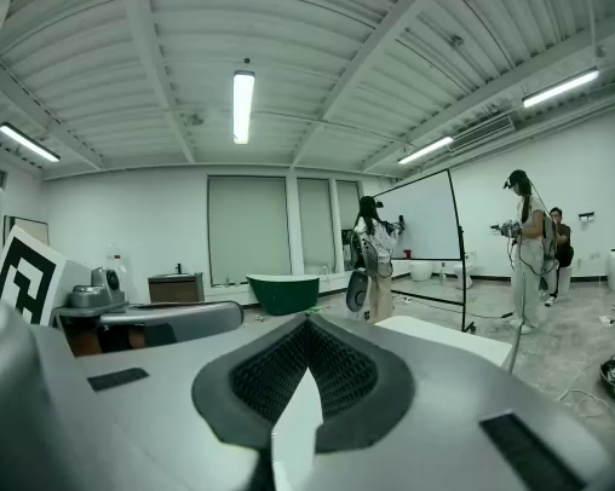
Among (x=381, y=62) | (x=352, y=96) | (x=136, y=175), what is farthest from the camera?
(x=136, y=175)

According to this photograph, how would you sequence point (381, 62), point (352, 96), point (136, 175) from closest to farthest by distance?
point (381, 62) < point (352, 96) < point (136, 175)

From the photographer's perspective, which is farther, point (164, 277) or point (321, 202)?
point (321, 202)

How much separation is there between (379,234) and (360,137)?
103.40 inches

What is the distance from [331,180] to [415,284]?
11.683 feet

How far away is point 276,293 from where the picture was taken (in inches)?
135.06

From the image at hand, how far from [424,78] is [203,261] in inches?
217.27

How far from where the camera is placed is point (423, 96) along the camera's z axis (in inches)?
87.94

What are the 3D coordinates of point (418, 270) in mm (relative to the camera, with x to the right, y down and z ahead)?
(2825, 693, 4318)

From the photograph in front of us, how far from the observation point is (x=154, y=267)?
3408 millimetres

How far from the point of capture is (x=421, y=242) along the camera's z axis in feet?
7.946

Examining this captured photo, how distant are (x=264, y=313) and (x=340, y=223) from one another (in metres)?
3.044

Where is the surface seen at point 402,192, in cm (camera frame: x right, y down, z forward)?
(151.7, -80.5, 263.1)

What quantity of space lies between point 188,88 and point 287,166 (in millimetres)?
2795

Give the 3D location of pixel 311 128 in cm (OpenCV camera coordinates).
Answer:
(8.8, -225.6, 310.3)

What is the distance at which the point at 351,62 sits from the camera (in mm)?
1737

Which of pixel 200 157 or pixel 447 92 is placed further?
pixel 200 157

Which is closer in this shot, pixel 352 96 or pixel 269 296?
pixel 352 96

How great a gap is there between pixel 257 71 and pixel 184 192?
313.0 centimetres

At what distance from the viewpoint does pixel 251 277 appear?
3843mm

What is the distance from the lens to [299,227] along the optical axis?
4.630 m

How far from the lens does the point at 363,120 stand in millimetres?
2997

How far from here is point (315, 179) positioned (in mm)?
4861
